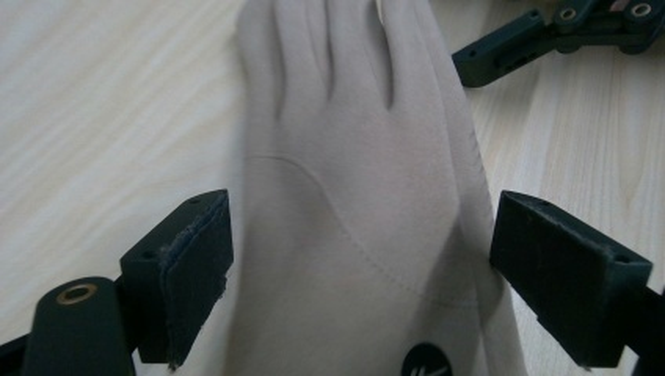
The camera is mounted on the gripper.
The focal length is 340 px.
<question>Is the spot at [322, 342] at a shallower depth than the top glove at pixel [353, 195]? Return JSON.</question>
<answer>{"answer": true}</answer>
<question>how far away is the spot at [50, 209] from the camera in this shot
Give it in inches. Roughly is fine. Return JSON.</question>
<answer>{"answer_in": 5}</answer>
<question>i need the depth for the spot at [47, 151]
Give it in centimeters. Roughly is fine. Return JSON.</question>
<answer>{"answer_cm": 14}</answer>
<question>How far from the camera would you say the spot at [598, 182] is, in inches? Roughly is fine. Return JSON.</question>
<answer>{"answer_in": 6}</answer>
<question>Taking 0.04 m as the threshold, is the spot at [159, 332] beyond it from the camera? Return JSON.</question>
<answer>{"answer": true}</answer>
